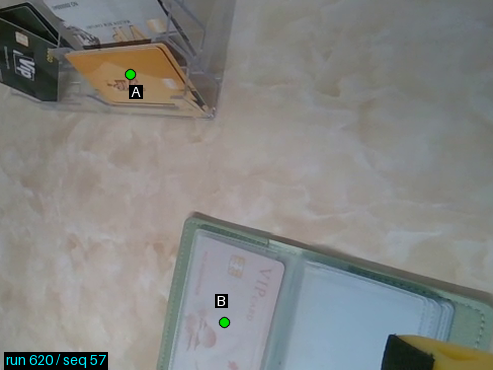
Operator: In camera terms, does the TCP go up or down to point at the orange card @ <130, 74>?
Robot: up
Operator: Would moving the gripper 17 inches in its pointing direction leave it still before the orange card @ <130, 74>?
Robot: No.
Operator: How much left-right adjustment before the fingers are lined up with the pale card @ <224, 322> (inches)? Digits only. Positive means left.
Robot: -0.8
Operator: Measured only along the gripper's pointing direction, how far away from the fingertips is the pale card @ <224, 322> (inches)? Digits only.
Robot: 4.2
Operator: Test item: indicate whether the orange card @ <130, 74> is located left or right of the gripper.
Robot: left
